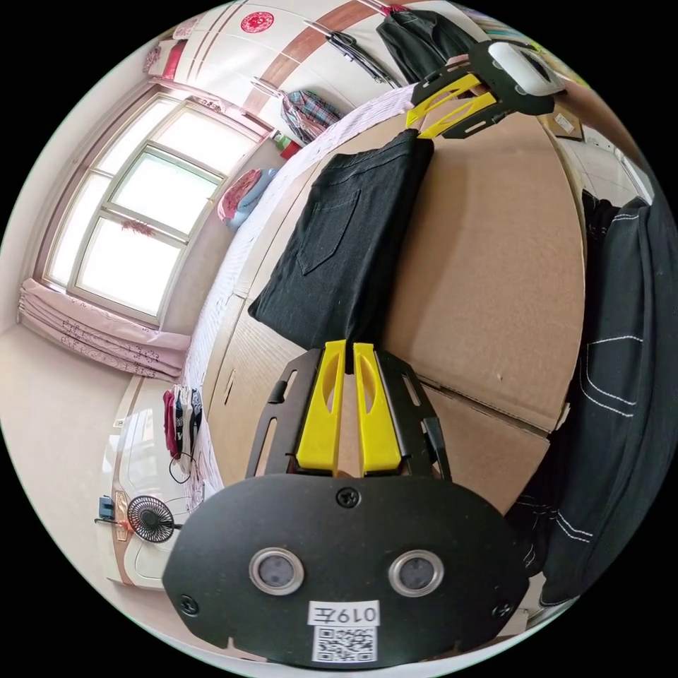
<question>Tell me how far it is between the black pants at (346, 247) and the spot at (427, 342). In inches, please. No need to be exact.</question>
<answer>about 8 in</answer>
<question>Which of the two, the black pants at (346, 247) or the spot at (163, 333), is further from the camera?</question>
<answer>the spot at (163, 333)</answer>
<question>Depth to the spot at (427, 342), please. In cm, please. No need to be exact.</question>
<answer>about 23 cm</answer>
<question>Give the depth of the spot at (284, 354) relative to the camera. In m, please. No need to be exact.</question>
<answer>about 0.44 m</answer>
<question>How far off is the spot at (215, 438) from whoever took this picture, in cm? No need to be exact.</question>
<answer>about 70 cm</answer>
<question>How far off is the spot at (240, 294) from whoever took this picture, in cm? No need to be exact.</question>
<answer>about 89 cm</answer>
